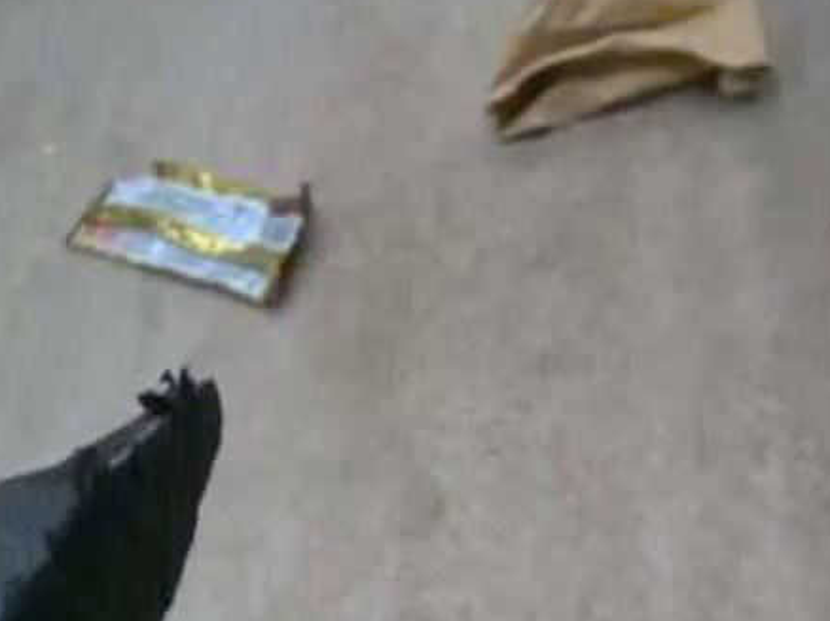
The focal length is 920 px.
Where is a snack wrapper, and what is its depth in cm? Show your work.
Position in the image: (192, 230)
Edges: (174, 278), (208, 171)
Size in pixels = √((208 - 174)² + (278 - 171)²) = 112 px
True size ≈ 7.5 cm
Distance from the camera = focal length × true size / size in pixels = 920 × 7.5 / 112 = 61.6 cm
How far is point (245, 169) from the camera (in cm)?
67.0
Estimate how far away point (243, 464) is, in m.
0.516
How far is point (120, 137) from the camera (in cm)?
73.1
